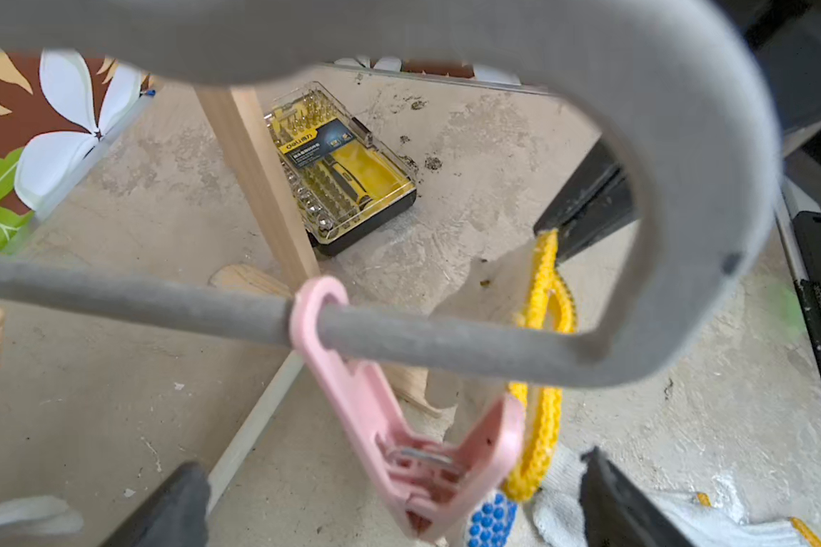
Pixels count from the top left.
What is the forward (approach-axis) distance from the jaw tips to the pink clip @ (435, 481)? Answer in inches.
0.4 in
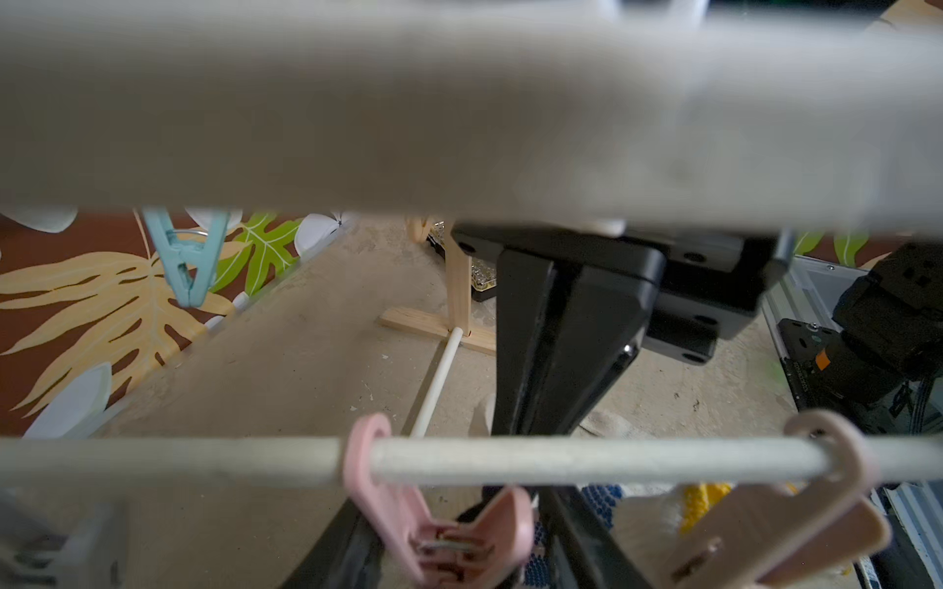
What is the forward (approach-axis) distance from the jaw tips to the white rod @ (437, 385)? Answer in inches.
9.2 in
